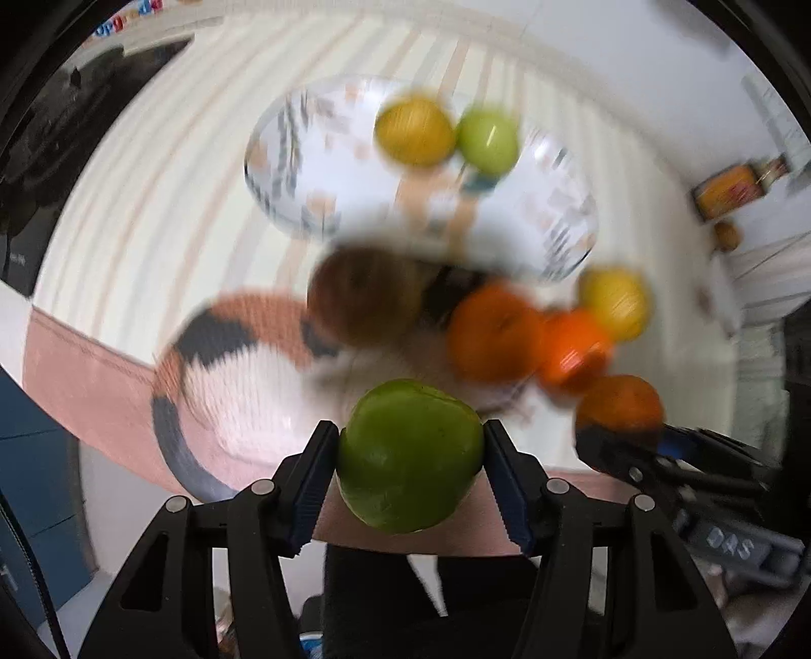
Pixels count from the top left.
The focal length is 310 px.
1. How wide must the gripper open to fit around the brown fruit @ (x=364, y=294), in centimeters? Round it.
About 6 cm across.
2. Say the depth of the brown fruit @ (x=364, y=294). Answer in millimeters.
147 mm, roughly.
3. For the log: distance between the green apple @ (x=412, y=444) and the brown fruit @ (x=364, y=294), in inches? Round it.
Around 3 in, point to point.
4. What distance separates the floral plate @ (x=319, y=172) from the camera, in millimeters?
It's 197 mm away.
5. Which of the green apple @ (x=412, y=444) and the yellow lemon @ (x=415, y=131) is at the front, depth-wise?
The green apple is nearer.
